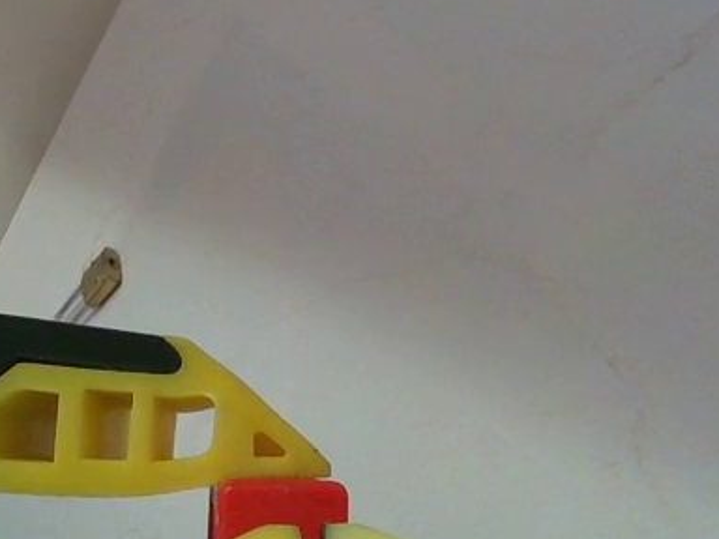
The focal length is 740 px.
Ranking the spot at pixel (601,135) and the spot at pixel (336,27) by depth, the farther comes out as the spot at pixel (336,27).
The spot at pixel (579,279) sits 225 mm from the camera.
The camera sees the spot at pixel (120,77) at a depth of 578 mm.
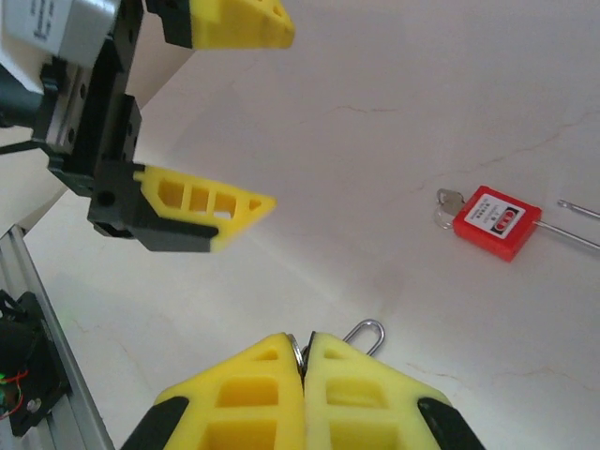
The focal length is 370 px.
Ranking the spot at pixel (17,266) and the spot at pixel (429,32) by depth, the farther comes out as the spot at pixel (17,266).
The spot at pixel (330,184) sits 372 mm from the camera.
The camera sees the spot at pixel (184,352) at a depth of 346 mm.
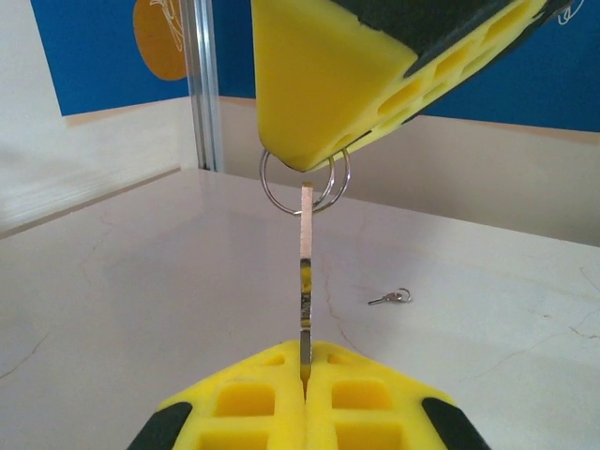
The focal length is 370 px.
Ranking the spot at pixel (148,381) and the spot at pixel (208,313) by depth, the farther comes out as the spot at pixel (208,313).
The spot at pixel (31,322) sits 321 mm from the camera.
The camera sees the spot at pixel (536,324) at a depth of 324 mm.
